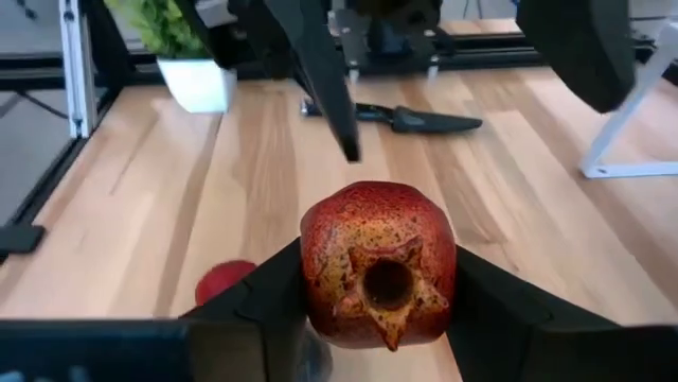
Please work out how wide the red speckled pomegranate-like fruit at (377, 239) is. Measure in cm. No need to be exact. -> 4 cm
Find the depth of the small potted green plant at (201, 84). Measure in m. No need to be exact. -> 0.38 m
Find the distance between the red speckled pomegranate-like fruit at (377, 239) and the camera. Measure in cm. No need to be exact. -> 7 cm
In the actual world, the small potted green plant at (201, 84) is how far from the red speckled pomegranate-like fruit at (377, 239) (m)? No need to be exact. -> 0.37 m
